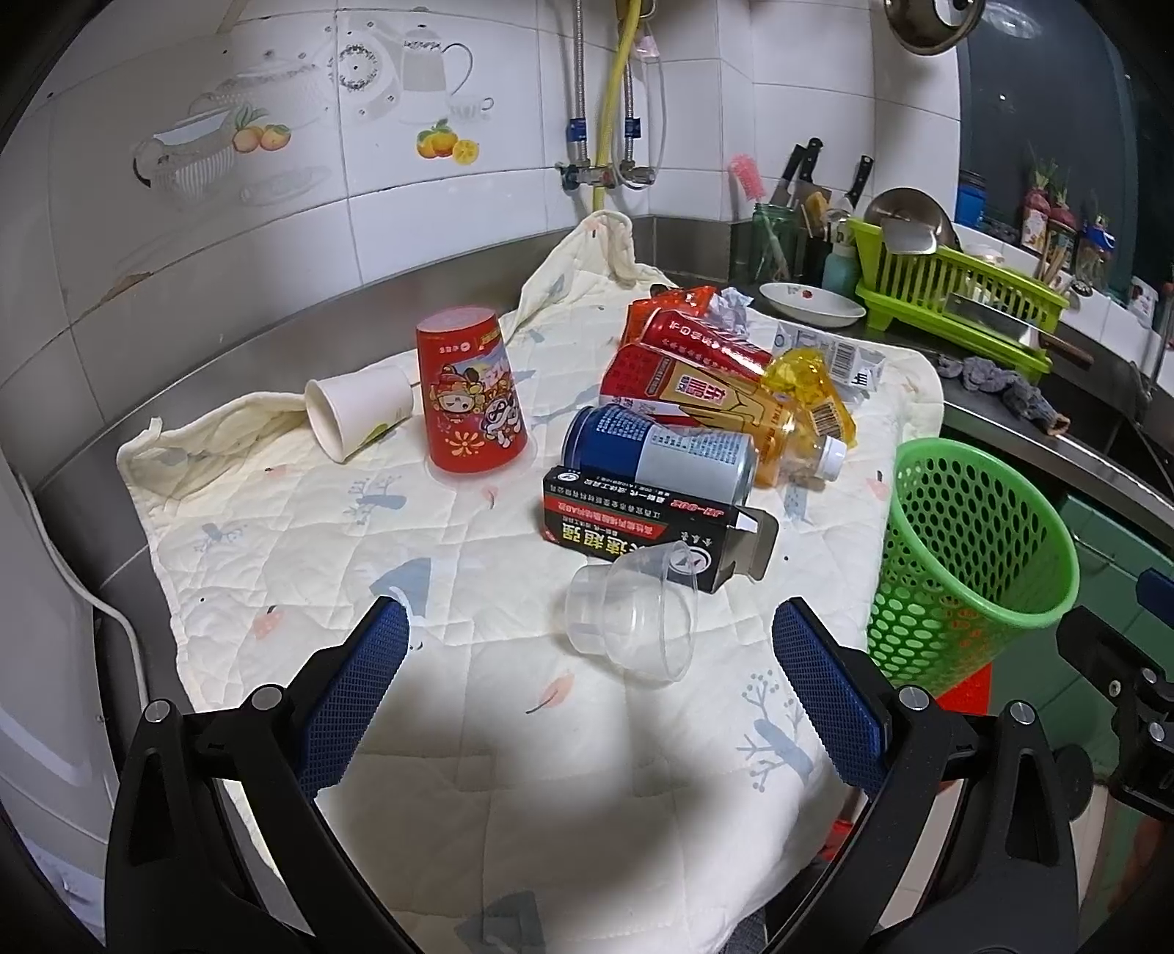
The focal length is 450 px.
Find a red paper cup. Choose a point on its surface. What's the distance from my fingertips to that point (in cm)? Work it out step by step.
Where the fingertips would meet: pixel (590, 592), depth ≈ 13.1 cm
Red paper cup: pixel (469, 400), depth ≈ 28.8 cm
Forward = object depth - fingertip depth = 28.8 - 13.1 = 15.7 cm
Right of the fingertips ≈ -7.9 cm
Down from the fingertips ≈ -8.3 cm
Distance = √(forward² + right² + down²) = √(15.7² + (-7.9)² + (-8.3)²) = 19.4 cm
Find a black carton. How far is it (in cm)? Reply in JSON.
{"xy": [646, 529], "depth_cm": 24.1}
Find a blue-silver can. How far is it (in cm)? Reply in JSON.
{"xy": [660, 458], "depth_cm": 24.9}
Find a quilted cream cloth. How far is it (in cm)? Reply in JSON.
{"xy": [308, 557], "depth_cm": 26.3}
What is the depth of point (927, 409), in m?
0.438
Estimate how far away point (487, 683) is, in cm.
20.2
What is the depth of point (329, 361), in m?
0.415
